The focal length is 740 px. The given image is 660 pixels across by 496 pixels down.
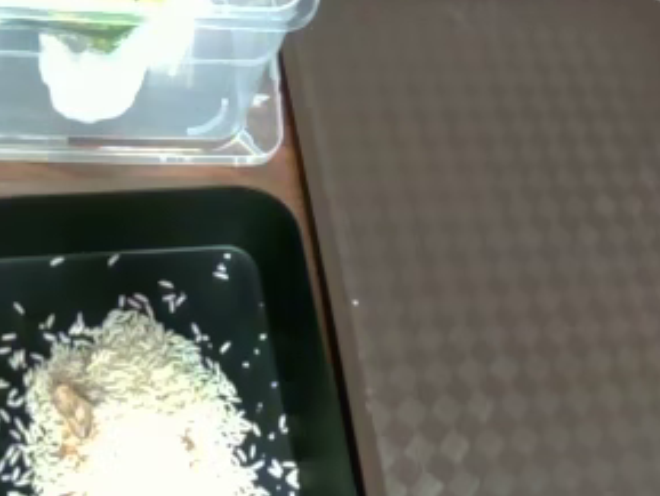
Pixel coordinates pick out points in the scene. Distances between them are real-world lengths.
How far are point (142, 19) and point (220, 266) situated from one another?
12.0cm

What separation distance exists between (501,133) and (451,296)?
11.3cm

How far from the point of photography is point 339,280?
1.208 feet

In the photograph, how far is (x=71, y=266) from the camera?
33.1 cm

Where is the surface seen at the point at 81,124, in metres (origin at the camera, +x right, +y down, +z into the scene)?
(-0.120, -0.060, 0.348)

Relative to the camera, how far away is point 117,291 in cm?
33.2

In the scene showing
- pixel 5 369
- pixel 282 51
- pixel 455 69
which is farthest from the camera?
pixel 455 69

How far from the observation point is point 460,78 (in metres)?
0.46

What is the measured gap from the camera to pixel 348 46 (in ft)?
1.46

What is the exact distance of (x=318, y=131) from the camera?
410 mm

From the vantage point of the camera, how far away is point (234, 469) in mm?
312

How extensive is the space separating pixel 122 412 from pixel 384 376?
0.12 meters

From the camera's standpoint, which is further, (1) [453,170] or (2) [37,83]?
(1) [453,170]

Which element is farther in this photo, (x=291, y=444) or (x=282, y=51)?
(x=282, y=51)

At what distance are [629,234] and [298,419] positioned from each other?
22.4cm

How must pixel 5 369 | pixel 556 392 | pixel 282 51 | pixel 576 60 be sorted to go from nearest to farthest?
pixel 5 369, pixel 556 392, pixel 282 51, pixel 576 60

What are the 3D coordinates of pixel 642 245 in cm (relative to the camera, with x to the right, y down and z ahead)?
(16.7, 0.0, 44.1)

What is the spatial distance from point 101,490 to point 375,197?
20.4 cm

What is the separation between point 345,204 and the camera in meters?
0.39

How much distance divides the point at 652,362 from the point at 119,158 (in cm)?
28.8

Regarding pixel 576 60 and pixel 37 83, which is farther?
pixel 576 60

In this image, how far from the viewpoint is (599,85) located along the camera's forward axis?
48.8 cm

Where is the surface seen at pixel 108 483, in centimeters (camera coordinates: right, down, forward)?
(-9.1, 9.7, 29.1)
